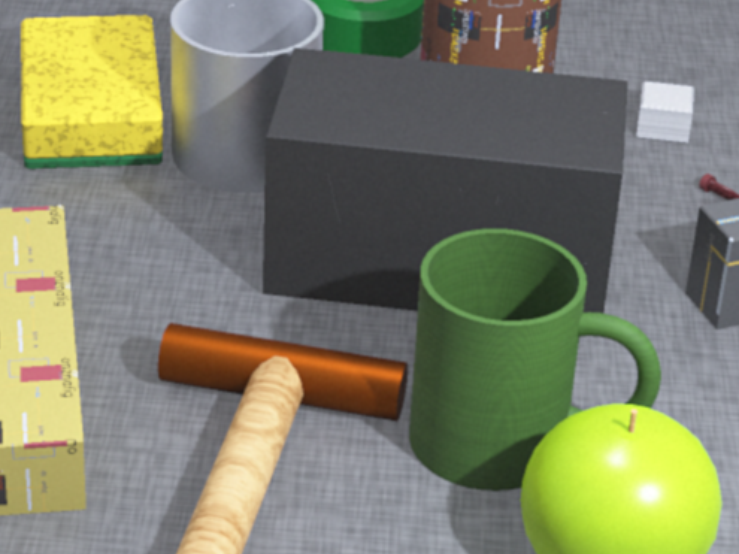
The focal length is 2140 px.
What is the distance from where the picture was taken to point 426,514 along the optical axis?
912 mm

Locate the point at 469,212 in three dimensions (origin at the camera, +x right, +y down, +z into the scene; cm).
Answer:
(4.6, -3.0, 99.3)

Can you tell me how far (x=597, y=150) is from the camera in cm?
98.5

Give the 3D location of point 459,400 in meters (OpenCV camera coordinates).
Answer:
(0.038, 0.052, 0.903)

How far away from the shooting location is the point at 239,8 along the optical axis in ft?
3.703

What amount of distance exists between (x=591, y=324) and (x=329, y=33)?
0.367 meters

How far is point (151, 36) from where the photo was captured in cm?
117.8

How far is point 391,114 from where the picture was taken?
1.003 m

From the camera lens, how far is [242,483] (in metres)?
0.886

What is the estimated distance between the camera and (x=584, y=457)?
84.1 cm

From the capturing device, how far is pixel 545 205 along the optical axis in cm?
98.6

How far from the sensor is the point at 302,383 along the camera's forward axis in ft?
3.121

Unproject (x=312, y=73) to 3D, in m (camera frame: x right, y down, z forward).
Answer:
(-0.027, -0.098, 1.030)
